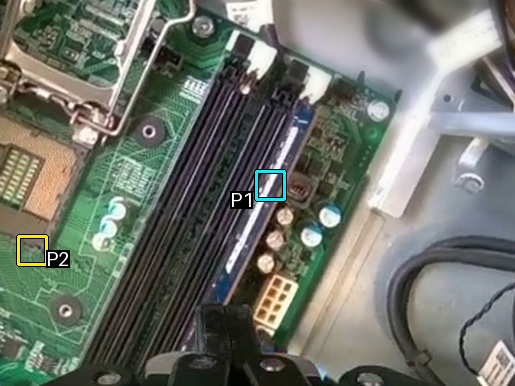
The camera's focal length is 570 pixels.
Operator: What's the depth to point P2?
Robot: In camera coordinates, point P2 has a depth of 20.6 cm.
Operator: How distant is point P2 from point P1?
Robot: Going straight from point P1 to point P2 covers 9.1 cm.
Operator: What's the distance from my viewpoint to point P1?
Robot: In camera coordinates, point P1 has a depth of 20.4 cm.
